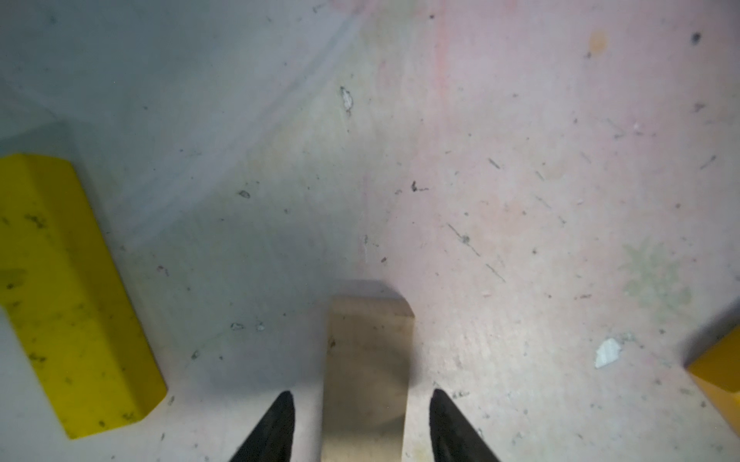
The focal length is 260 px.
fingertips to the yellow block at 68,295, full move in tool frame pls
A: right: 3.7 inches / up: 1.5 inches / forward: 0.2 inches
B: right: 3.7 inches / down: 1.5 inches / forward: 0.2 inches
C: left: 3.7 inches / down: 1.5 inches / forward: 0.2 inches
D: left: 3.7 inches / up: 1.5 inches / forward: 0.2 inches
D
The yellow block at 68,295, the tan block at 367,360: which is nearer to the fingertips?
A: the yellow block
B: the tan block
B
